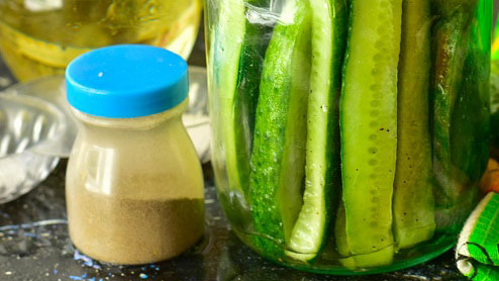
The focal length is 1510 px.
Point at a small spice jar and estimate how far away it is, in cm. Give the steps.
Pixel: (132, 158)
Edges: (124, 44), (140, 263)
Apparent size = √((140 − 124)² + (263 − 44)²) = 220 px
Actual size ≈ 6.7 cm
Depth = focal length × actual size / apparent size = 1510 × 6.7 / 220 = 46.0 cm
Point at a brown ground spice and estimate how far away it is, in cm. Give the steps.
Pixel: (134, 227)
Edges: (70, 226), (203, 227)
Apparent size = √((203 − 70)² + (227 − 226)²) = 133 px
Actual size ≈ 4.2 cm
Depth = focal length × actual size / apparent size = 1510 × 4.2 / 133 = 47.7 cm
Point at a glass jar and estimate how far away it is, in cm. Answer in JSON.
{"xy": [348, 50], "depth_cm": 43.2}
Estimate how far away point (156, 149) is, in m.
0.463
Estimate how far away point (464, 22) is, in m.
0.447
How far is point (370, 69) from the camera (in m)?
0.432
